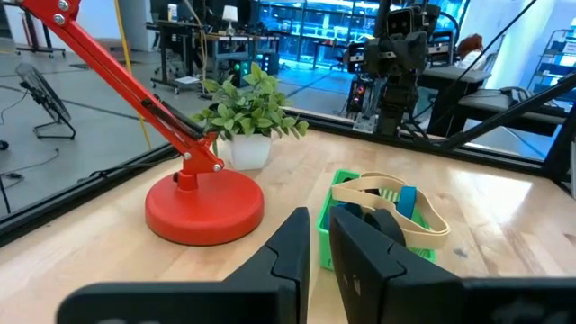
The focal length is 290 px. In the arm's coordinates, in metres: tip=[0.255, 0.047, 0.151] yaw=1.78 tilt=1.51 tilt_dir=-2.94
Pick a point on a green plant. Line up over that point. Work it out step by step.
Green plant: pixel (247, 113)
Going straight down, the gripper lands: below the image
Error right in the image: about -0.068 m
Error up in the image: about 0.327 m
Image right, in the arm's axes = (cos(yaw), sin(yaw)) = (cos(1.78), sin(1.78)) = (-0.208, 0.978)
Image up, in the arm's axes = (-sin(yaw), cos(yaw)) = (-0.978, -0.208)
Move = error right * image right + error up * image up = -0.068 * (-0.208, 0.978) + 0.327 * (-0.978, -0.208) = (-0.306, -0.135) m
Goal = tip + move = (0.255, 0.047) + (-0.306, -0.135) = (-0.051, -0.088) m
Distance to move = sqrt((-0.306)^2 + (-0.135)^2) = 0.334 m
Lined up to begin with (within 0.02 m)? 0.334 >= 0.02, so no
